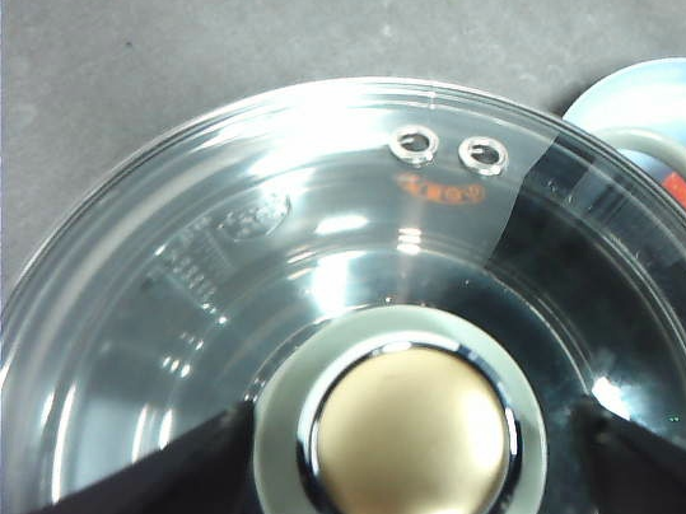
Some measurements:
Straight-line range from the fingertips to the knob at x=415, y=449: 1.7 cm.
